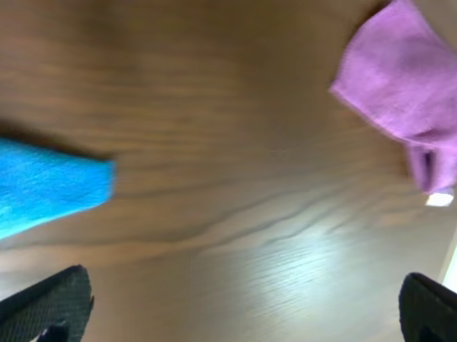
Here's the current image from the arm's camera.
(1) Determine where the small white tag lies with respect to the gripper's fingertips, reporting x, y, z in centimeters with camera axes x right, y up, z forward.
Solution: (25.1, 0.7, 31.4)
